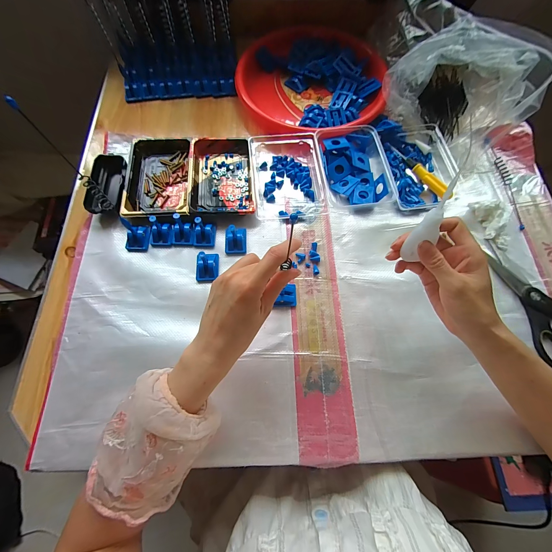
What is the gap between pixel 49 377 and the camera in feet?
1.140

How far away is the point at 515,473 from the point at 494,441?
410 mm

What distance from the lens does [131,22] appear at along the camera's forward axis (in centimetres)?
50.4

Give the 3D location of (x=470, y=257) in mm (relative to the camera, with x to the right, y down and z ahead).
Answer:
(212, -20, 279)

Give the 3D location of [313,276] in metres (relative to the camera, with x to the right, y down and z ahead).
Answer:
(0.059, 0.001, 0.402)

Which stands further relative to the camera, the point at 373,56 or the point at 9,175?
the point at 9,175

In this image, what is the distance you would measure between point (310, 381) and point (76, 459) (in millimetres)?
304

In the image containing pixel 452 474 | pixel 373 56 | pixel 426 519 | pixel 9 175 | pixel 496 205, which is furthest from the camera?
pixel 9 175

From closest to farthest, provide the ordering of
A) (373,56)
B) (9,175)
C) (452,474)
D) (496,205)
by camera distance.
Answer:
(496,205)
(373,56)
(452,474)
(9,175)

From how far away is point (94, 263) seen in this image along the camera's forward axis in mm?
404

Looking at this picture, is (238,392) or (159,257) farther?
(159,257)

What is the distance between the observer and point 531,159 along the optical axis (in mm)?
488

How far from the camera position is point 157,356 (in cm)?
35.0

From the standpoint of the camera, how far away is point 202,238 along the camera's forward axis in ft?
1.358

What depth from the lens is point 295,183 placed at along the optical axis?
0.461 meters

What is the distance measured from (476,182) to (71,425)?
0.744 meters

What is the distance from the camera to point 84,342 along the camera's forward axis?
14.14 inches

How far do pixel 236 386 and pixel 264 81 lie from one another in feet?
1.993

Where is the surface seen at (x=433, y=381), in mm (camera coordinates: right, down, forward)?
(215, 144, 351)

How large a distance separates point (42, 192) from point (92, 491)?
113.8 centimetres

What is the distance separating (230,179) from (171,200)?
111 mm

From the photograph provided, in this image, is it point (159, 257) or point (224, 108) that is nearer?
point (159, 257)

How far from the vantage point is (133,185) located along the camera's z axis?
44.4 cm
